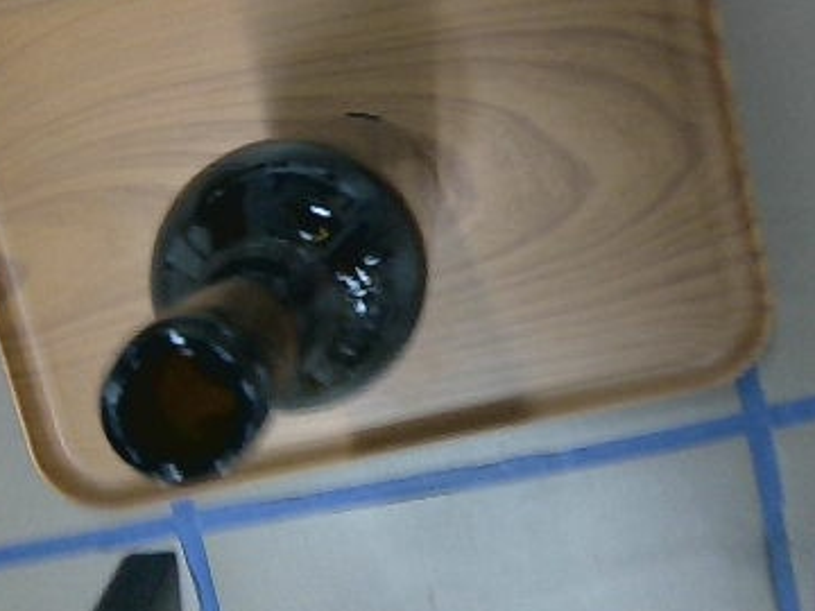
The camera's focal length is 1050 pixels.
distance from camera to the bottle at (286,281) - 22.7 cm
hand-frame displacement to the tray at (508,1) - 2.5 cm right, 10.6 cm up, 25.7 cm forward
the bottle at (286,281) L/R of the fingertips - left
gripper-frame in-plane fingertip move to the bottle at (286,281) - 4.0 cm left, 3.2 cm up
